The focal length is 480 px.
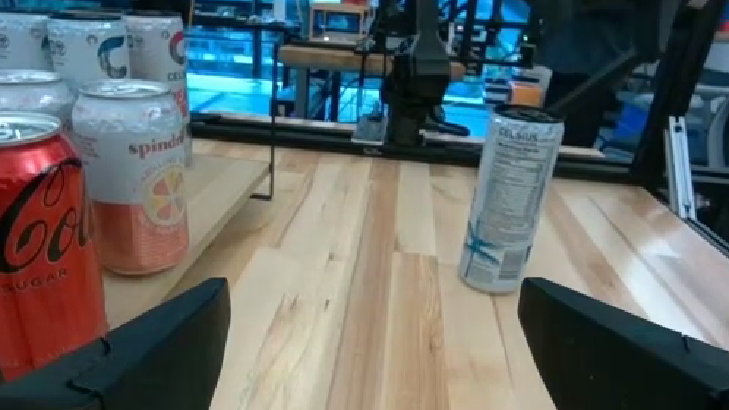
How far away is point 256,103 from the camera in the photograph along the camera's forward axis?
140.67 inches

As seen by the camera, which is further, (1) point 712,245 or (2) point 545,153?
(1) point 712,245

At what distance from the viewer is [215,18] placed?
3.73 m

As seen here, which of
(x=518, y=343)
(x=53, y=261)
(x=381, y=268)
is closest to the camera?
(x=53, y=261)

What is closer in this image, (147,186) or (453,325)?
(147,186)

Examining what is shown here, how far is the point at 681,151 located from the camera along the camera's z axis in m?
0.72

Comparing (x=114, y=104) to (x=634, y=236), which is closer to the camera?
(x=114, y=104)

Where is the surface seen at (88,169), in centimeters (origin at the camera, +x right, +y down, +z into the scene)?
(-16.9, -2.2, 27.7)

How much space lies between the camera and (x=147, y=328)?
0.08 m

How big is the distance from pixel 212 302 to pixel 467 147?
2.482ft

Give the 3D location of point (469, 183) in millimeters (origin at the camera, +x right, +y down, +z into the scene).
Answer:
(149, -30, 696)

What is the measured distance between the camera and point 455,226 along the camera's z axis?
55.5 centimetres

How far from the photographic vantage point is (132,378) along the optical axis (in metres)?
0.06

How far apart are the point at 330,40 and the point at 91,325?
238.2cm

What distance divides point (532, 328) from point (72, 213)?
0.647ft

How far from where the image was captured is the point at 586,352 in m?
0.09

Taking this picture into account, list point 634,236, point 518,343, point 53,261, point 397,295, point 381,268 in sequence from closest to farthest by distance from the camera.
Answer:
1. point 53,261
2. point 518,343
3. point 397,295
4. point 381,268
5. point 634,236

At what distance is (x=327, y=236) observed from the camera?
0.50 metres

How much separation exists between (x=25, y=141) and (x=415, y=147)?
2.044ft

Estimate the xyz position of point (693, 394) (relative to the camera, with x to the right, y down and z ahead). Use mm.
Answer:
(43, 25, 64)

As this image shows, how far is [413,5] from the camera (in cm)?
67.3

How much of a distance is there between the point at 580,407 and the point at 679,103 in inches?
31.44

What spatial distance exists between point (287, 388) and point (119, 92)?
213 millimetres
